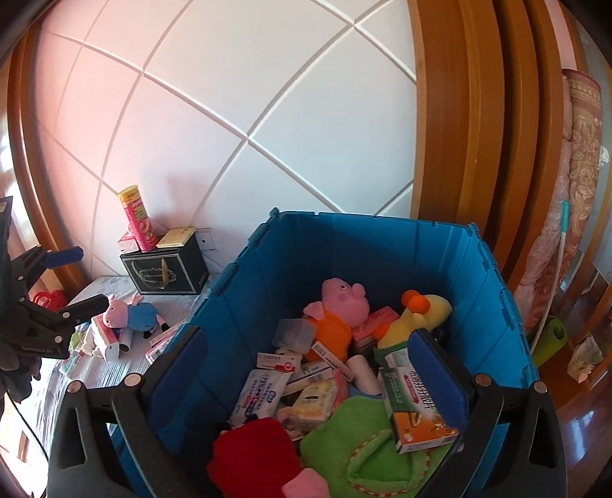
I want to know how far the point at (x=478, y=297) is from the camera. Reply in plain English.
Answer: Maybe 29.9 centimetres.
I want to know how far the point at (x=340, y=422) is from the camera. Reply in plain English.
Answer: Maybe 24.6 centimetres.
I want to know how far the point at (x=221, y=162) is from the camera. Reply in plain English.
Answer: Maybe 61.8 centimetres.
